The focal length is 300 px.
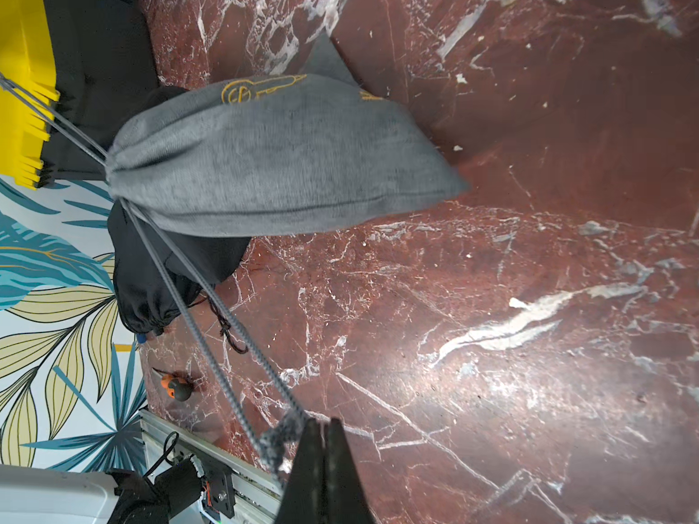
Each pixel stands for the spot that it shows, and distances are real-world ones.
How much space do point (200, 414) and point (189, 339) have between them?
0.119 metres

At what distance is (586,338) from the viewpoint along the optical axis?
7.28 inches

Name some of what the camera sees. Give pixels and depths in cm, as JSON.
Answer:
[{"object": "grey pouch", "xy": [270, 159], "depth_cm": 16.2}]

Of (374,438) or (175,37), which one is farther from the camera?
(175,37)

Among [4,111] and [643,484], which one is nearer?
[643,484]

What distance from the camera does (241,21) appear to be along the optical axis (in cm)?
32.1

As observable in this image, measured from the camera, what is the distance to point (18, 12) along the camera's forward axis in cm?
31.7

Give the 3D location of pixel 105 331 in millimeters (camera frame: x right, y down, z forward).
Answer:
(-575, 152, 663)

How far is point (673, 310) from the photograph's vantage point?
164 millimetres

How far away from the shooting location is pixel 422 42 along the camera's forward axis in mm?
216

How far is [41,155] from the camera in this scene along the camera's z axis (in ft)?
1.500

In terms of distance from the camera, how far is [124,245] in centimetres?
39.9

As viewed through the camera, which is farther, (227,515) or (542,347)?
(227,515)

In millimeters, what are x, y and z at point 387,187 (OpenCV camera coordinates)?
(21, -41, 182)

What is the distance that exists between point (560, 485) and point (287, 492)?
0.212 m

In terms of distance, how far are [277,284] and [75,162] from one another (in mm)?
507

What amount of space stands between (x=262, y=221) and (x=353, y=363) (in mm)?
168

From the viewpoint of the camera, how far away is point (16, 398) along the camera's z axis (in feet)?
1.756
